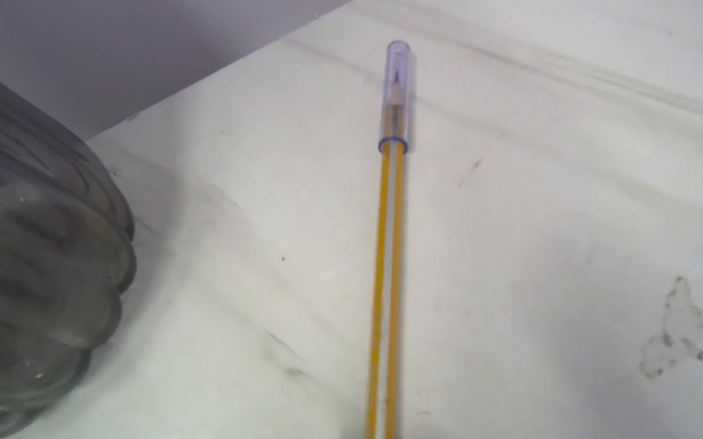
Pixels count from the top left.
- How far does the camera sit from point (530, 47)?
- Approx. 158 mm
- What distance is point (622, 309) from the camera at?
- Approx. 105 mm
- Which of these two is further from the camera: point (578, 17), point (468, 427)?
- Point (578, 17)
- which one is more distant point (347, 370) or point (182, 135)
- Point (182, 135)
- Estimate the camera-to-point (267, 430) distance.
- Approx. 106 mm
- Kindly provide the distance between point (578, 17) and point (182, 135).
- Approx. 166 mm
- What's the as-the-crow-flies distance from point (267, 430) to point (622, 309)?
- Approx. 102 mm
